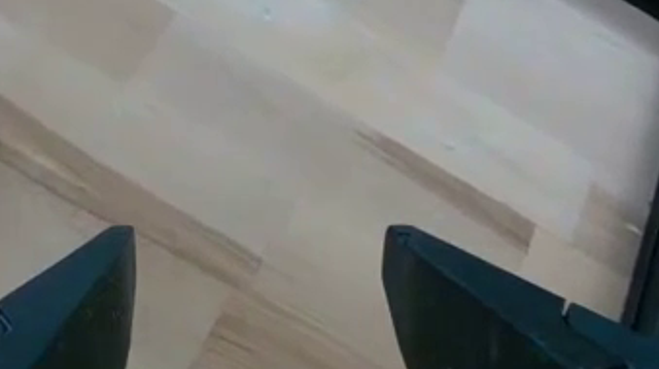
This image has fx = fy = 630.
Q1. Hey, which is nearer the camera, point (146,366) or point (191,76)?
A1. point (146,366)

Q2. Need depth of point (422,88) from the camera. Use centimetres.
A2. 29.5

Q3. How far into the scene is point (500,298), counting from the camera in centimetres?
A3. 8.2

Q4. distance camera point (634,202)
Use centimetres.
A4. 31.5

Q5. Ranking point (415,0) and point (150,270) by distance from the camera, which comes out farther?
A5. point (415,0)

